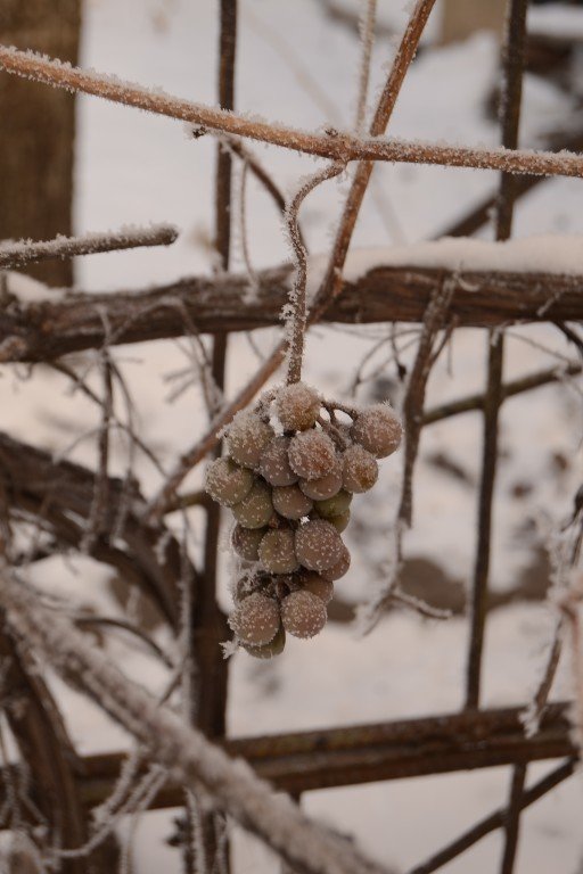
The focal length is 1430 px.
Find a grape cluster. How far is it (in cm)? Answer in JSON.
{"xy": [295, 505], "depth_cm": 41.6}
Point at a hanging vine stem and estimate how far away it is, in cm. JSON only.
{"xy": [302, 271], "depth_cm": 41.7}
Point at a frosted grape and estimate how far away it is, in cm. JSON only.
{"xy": [248, 438], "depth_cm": 41.1}
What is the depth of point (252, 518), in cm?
41.9
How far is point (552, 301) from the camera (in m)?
0.596
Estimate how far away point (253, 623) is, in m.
0.414
